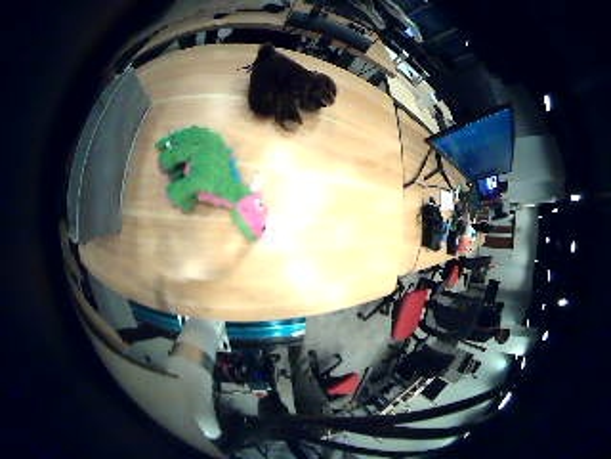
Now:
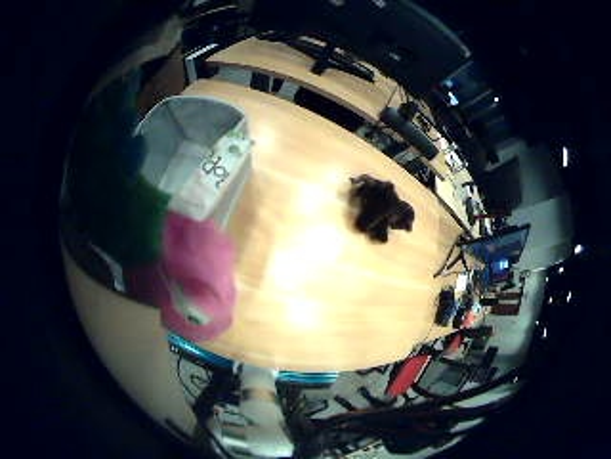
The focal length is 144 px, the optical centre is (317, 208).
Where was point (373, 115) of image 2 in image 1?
[277, 23]
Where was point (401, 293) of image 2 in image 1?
[354, 197]
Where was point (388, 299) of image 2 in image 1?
[332, 204]
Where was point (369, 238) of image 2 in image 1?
[277, 122]
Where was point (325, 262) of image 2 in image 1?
hidden
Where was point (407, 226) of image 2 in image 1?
[324, 96]
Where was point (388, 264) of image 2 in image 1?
[319, 157]
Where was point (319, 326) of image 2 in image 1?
[231, 247]
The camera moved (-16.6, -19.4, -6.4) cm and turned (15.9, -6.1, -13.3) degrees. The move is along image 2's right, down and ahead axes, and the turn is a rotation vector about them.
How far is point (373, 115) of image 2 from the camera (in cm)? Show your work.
Match in image 1: (277, 23)
Lens distortion: too large to triangulate
Depth ≈ 44.9 cm
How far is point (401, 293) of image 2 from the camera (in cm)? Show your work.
Match in image 1: (354, 197)
Lens distortion: too large to triangulate
Depth ≈ 40.0 cm
